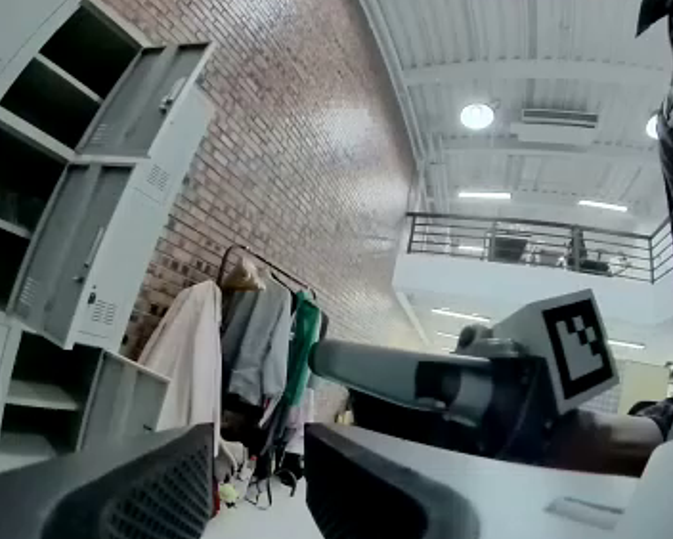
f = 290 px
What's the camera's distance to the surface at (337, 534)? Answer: Estimated at 7.3 centimeters.
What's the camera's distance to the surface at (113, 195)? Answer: Estimated at 54.1 centimeters.
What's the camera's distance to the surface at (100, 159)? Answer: Estimated at 58.0 centimeters.
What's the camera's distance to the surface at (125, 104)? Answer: Estimated at 65.5 centimeters.
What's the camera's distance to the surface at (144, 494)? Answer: Estimated at 5.0 centimeters.
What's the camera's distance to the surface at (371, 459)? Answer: Estimated at 6.9 centimeters.
